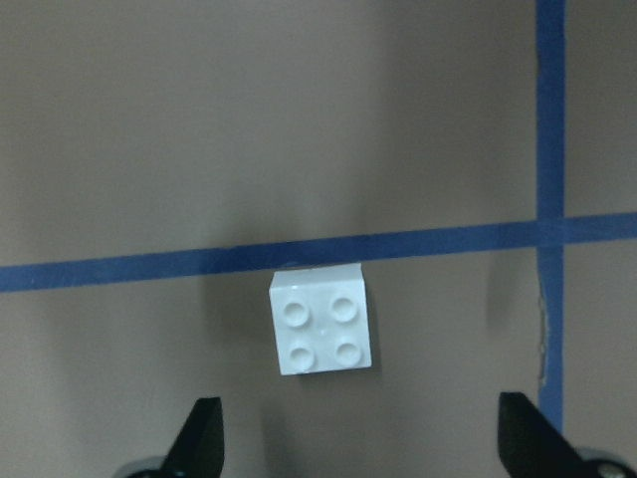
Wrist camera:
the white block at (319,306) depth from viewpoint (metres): 0.16
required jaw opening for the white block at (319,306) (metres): 0.03
